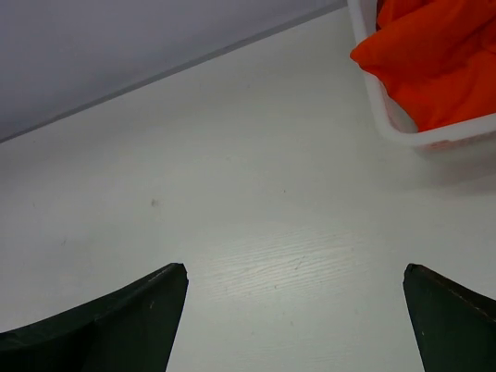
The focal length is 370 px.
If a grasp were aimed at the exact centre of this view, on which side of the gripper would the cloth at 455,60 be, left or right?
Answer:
right
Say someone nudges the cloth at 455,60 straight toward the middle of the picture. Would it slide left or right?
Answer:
left
